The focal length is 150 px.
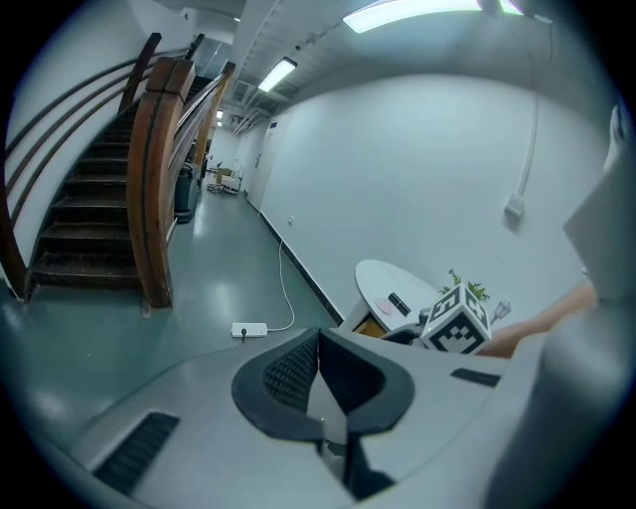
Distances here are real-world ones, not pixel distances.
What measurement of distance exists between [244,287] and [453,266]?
146.9cm

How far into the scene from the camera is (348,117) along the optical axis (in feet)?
3.826

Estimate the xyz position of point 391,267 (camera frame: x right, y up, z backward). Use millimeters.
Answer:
(345, -65, -659)

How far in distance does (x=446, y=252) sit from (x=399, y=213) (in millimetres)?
368

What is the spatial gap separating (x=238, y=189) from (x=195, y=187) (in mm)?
2790

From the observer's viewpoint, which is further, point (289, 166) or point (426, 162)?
point (289, 166)

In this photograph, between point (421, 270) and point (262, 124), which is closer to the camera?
point (421, 270)

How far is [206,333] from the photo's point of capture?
0.736m

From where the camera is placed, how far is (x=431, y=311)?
0.191 metres

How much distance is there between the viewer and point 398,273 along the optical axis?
63.8 centimetres

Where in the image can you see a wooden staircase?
[150,170]

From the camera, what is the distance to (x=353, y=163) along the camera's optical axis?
1.148m

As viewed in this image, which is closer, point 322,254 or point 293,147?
point 322,254

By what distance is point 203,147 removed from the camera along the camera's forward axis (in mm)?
1661

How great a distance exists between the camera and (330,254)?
4.421 ft

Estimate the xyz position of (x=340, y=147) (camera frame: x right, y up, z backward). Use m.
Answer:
(0.221, 1.018, -1.251)

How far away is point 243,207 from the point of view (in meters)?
2.887

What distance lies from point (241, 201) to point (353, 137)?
2922mm
